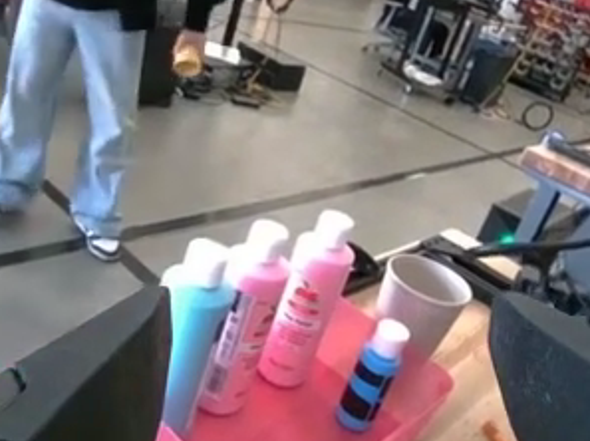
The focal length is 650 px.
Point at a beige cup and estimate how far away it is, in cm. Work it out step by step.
Position in the image: (424, 291)
Edges: (383, 277), (454, 325)
Size in pixels = sqrt((454 - 383)^2 + (325 - 277)^2) = 86 px
Real size ≈ 7.7 cm
Distance = focal length * real size / size in pixels = 650 * 7.7 / 86 = 58.2 cm
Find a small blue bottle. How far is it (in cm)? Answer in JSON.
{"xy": [376, 370], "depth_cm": 52.3}
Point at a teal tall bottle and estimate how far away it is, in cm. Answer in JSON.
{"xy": [203, 294], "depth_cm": 41.6}
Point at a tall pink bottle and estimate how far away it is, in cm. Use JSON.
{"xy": [322, 253], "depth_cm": 52.0}
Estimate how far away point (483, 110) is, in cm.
568.5
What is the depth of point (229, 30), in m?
4.784
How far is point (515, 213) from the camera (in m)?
2.209
